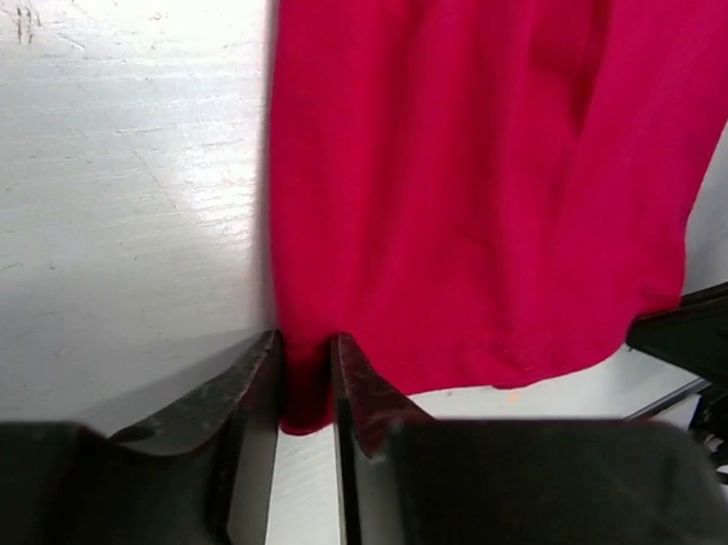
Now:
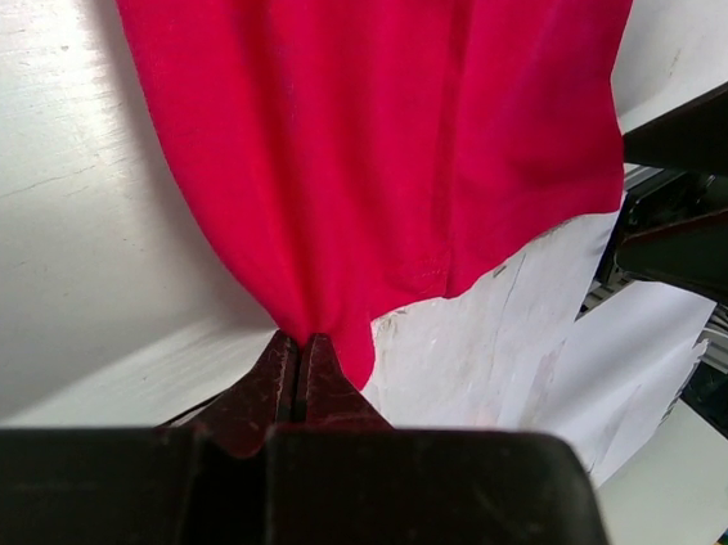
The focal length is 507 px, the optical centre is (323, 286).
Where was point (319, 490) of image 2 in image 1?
on the gripper
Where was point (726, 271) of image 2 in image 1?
moved
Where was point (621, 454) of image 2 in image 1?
out of view
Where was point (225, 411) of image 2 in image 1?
on the gripper
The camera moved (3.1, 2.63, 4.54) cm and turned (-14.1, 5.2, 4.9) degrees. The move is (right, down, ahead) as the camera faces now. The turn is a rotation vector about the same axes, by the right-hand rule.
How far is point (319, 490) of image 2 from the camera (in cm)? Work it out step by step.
Match in image 1: it moves with the camera, so can't triangulate
Depth by eye ≈ 3.2 cm
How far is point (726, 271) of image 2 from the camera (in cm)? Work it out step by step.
Match in image 1: it moved, so can't triangulate
Depth by eye ≈ 17.6 cm
